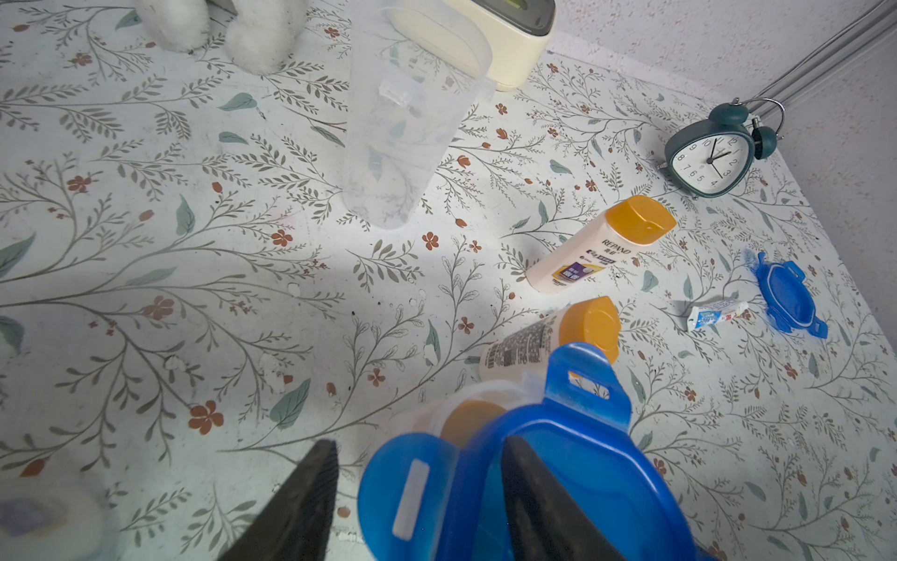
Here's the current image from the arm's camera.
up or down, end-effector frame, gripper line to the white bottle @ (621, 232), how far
up: 0.7 inches
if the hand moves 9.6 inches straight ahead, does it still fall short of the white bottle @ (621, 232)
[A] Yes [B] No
[B]
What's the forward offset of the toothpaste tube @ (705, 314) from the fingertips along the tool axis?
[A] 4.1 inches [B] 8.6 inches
[B]
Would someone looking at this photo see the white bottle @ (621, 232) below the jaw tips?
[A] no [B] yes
[A]
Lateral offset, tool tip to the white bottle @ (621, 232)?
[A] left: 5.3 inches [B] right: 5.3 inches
[B]
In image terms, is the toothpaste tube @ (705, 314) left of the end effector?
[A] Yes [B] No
[B]
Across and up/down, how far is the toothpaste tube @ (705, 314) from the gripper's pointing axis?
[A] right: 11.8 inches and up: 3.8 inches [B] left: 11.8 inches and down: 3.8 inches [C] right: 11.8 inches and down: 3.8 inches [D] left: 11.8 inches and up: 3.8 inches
[C]
